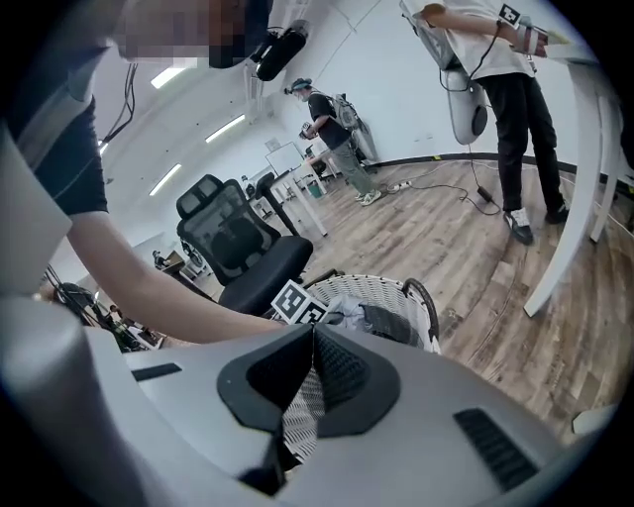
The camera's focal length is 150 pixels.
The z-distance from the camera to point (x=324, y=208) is 239.8cm.
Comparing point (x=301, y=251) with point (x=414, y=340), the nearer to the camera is point (x=414, y=340).
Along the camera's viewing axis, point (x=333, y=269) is 97.0cm out.
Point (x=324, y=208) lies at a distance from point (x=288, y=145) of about 368.8cm.
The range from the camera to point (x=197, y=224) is 82.9cm.
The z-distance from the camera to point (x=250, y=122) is 381.9cm.
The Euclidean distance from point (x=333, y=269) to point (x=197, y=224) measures 95.3cm.
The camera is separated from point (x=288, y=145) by 440.5cm.
